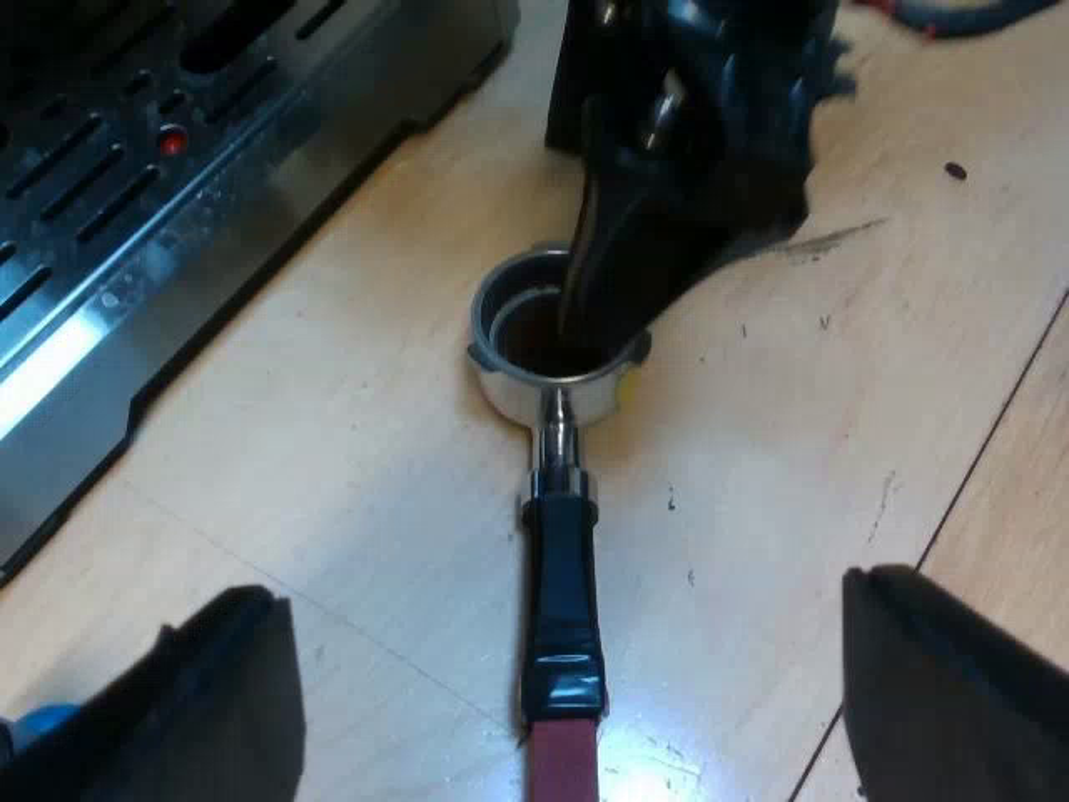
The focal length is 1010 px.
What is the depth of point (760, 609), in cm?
34.0
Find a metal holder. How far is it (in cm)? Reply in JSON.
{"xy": [552, 388], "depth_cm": 33.0}
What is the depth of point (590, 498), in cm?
33.6
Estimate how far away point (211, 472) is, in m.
0.352
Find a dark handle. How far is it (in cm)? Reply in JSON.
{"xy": [562, 664], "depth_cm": 30.4}
